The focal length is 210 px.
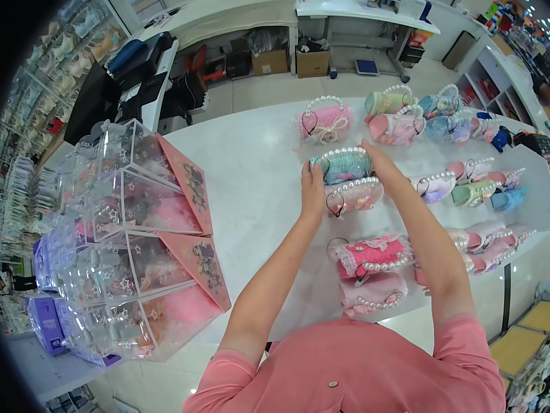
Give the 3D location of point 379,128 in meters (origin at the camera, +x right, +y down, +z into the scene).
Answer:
(0.289, -0.231, 0.520)

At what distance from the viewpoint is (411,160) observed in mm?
545

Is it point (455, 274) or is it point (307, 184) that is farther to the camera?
point (307, 184)

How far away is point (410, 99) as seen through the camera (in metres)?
0.469

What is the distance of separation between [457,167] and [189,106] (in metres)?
2.069

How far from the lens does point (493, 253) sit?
35.4 centimetres

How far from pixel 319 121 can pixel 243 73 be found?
6.133 ft

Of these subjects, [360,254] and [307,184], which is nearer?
[360,254]

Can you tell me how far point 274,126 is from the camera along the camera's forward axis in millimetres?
575

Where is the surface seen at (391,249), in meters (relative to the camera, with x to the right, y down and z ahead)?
(0.236, 0.086, 0.375)

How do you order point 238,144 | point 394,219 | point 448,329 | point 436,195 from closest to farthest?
1. point 448,329
2. point 436,195
3. point 394,219
4. point 238,144

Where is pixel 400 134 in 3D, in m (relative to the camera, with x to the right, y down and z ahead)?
(0.339, -0.207, 0.483)

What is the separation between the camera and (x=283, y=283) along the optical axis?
0.363m

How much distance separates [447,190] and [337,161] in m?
0.315

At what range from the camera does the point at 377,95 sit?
0.484 m

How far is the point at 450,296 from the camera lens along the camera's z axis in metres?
0.221

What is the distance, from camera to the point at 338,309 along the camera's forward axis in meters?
0.494

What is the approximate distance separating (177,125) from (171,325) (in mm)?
1422

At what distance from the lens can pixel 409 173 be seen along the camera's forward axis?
1.787 ft

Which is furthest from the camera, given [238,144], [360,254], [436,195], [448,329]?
[238,144]

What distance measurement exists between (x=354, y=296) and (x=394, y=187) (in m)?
0.241

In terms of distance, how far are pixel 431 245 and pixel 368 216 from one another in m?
0.235

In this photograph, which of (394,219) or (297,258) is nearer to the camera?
(297,258)
